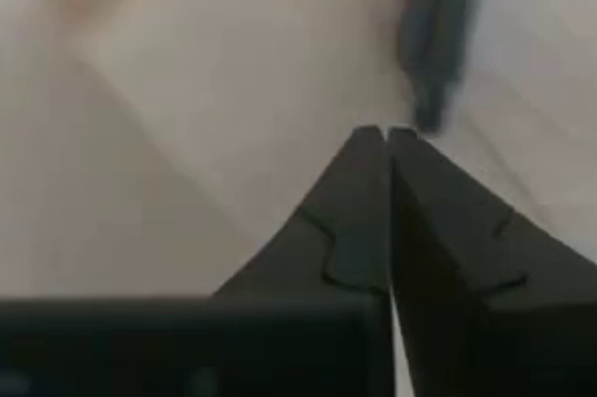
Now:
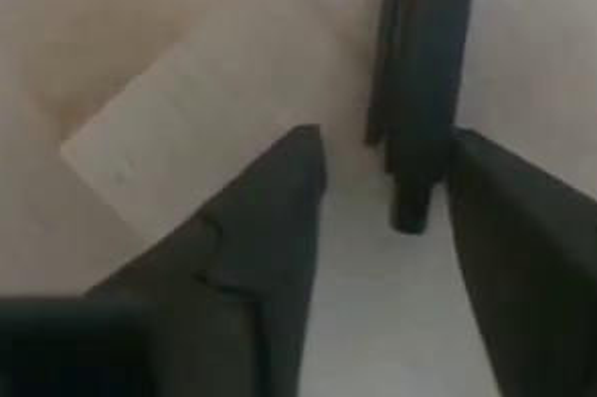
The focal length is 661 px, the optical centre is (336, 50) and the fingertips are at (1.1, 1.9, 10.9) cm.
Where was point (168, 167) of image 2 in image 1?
[176, 62]
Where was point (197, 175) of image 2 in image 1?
[202, 70]
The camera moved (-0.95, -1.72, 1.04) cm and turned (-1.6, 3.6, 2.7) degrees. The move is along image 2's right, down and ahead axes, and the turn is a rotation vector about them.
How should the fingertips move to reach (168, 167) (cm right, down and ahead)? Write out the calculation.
In image 1: (176, 62)
Lens distortion: small
Corrected for the turn = (176, 62) rotated by (1.6, -3.6, -2.7) degrees = (132, 52)
Parallax in y = 52 - 167 = -115 px
Pixels from centre = 52 - 50 = 2 px
Depth = (focal length · move down - pixels from centre · move ahead) / parallax = (661 · (-1.72) - 2 · 1.04) / (-115) = (-1136.92 - 2.08) / (-115) = -1139 / (-115) = 9.9 cm
Right of the camera = (x - centre x) · depth / focal length = (168 - 336) · 9.9 / 661 = -2.5 cm
Down from the camera = (y - centre y) · depth / focal length = (167 - 50) · 9.9 / 661 = 1.8 cm
From the fingertips = (right, down, depth) - fingertips = (-2.5, 1.8, 9.9) - (1.1, 1.9, 10.9) = (-3.6, -0.1, -1.0) cm
Between the fingers? maybe
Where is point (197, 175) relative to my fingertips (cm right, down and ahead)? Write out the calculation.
In image 1: (202, 70)
Lens distortion: small
Corrected for the turn = (202, 70) rotated by (1.6, -3.6, -2.7) degrees = (159, 59)
Parallax in y = 59 - 175 = -116 px
Pixels from centre = 59 - 50 = 9 px
Depth = (focal length · move down - pixels from centre · move ahead) / parallax = (661 · (-1.72) - 9 · 1.04) / (-116) = (-1136.92 - 9.36) / (-116) = -1146.28 / (-116) = 9.9 cm
Right of the camera = (x - centre x) · depth / focal length = (197 - 336) · 9.9 / 661 = -2.1 cm
Down from the camera = (y - centre y) · depth / focal length = (175 - 50) · 9.9 / 661 = 1.9 cm
From the fingertips = (right, down, depth) - fingertips = (-2.1, 1.9, 9.9) - (1.1, 1.9, 10.9) = (-3.2, 0.0, -1.0) cm
Between the fingers? maybe
